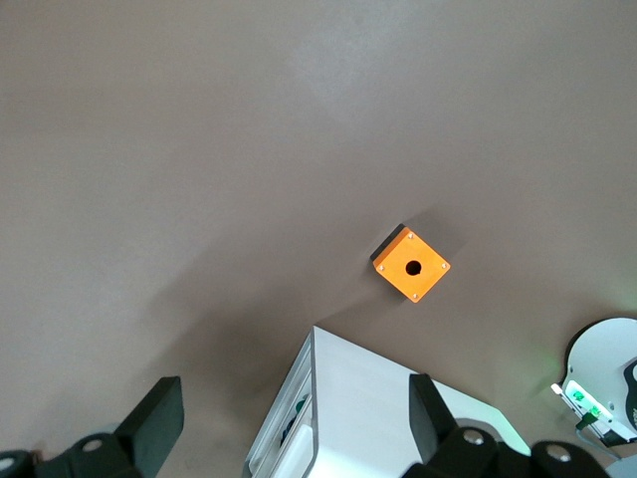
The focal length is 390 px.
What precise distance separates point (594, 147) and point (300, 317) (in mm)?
498

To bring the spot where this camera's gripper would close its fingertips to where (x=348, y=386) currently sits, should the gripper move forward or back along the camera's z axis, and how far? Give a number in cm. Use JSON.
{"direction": "forward", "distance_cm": 30.5}

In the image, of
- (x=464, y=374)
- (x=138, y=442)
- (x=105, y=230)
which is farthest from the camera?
(x=464, y=374)

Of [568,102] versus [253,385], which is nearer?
[568,102]

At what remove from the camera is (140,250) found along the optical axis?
578mm

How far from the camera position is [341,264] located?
1.920 ft

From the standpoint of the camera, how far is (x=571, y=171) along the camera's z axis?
55.5 centimetres

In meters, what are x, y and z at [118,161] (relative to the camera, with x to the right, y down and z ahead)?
(-0.289, -0.113, 0.548)

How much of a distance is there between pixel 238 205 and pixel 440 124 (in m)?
0.310

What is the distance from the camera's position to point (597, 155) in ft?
1.803

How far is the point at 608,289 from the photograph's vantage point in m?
0.598

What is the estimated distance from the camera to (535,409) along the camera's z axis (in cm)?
64.8

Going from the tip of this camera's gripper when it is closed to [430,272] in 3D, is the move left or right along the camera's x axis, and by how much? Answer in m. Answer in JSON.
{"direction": "right", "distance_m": 0.160}

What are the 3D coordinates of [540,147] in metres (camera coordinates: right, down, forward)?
(0.315, -0.133, 0.547)

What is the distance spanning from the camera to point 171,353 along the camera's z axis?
618mm

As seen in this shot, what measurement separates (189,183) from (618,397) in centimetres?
67.5

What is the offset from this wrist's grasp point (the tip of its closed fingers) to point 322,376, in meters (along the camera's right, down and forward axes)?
(0.013, 0.103, 0.295)

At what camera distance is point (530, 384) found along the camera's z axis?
0.637 m

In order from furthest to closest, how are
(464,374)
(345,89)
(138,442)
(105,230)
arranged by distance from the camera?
(464,374) → (105,230) → (345,89) → (138,442)

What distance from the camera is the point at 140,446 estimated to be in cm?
11.6

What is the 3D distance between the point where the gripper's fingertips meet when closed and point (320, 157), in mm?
424

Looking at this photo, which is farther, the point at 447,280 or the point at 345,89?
the point at 447,280

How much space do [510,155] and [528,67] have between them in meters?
0.119

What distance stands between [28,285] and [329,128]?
518 mm

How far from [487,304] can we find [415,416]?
0.518 meters

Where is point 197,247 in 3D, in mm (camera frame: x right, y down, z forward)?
(-185, 10, 578)

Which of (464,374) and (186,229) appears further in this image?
(464,374)
